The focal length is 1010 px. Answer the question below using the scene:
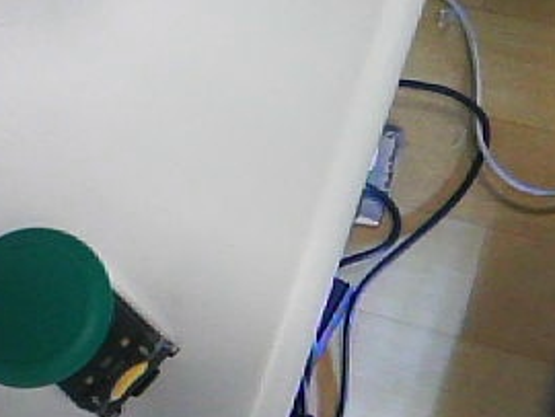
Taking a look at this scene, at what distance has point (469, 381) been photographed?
1.028m

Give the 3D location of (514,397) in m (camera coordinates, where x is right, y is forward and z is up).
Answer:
(0.241, 1.018, -0.192)

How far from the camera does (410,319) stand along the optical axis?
3.450ft

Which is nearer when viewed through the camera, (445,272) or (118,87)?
(118,87)

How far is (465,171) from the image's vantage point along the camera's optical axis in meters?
1.084

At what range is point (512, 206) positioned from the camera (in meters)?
1.068

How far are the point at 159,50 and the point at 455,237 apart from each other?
0.773m

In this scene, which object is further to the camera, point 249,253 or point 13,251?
point 249,253

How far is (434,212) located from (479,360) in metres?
0.163

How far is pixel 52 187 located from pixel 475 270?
0.786 m

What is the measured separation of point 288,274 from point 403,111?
826 mm

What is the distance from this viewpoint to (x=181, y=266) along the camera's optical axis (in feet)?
1.028

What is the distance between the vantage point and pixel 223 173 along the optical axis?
1.050ft

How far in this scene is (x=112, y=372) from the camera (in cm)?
26.0

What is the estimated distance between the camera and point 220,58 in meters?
0.331

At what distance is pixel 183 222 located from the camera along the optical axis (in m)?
0.317

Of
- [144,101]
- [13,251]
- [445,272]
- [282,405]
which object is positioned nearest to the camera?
[13,251]

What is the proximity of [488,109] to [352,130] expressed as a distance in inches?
31.95

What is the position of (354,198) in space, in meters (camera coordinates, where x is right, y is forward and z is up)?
(0.024, 0.316, 0.003)

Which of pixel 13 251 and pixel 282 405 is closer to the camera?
pixel 13 251

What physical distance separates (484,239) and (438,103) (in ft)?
0.529

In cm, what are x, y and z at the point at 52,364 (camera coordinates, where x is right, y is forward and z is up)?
(-5.1, 23.2, -3.6)

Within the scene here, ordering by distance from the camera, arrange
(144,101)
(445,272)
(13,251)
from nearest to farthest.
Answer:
(13,251), (144,101), (445,272)
